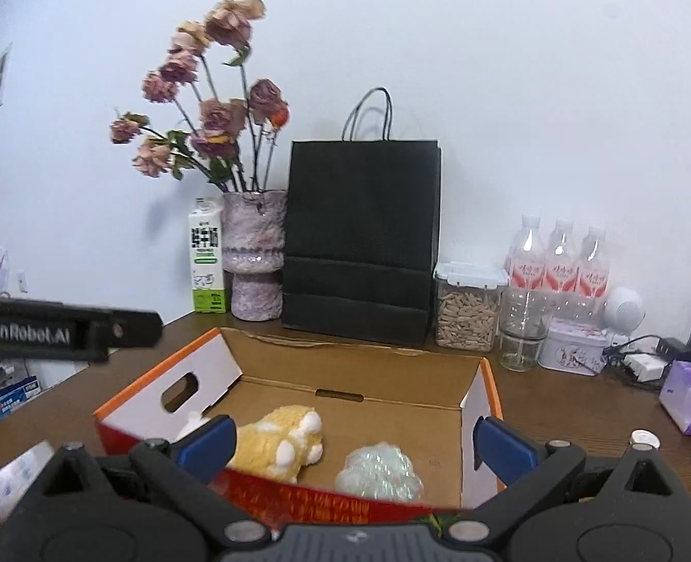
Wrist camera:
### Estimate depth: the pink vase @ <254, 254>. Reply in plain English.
Estimated at 680 millimetres.

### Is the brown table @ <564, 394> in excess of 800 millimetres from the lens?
No.

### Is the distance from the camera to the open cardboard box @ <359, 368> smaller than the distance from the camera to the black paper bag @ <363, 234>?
Yes.

